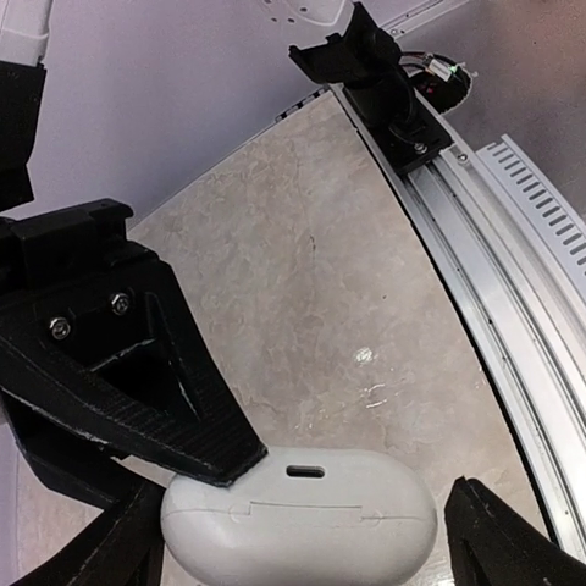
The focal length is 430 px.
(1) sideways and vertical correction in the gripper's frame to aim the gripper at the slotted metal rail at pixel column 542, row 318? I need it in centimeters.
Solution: right: 18.1 centimeters; down: 5.4 centimeters
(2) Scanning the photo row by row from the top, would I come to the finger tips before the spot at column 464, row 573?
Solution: yes
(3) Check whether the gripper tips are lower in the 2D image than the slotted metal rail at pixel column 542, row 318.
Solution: yes
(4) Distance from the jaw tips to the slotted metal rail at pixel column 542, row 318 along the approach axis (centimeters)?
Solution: approx. 18.4 centimeters
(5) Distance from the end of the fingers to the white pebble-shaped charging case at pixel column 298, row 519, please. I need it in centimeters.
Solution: approx. 1.3 centimeters
